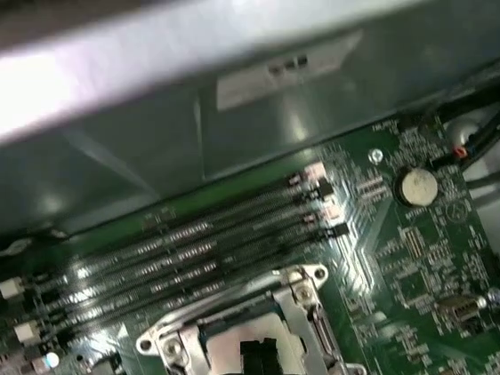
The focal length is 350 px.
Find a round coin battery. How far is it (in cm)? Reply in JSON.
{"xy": [418, 186], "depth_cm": 18.4}
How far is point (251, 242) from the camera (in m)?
0.18
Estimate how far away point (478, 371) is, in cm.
18.9
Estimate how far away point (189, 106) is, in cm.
7.0
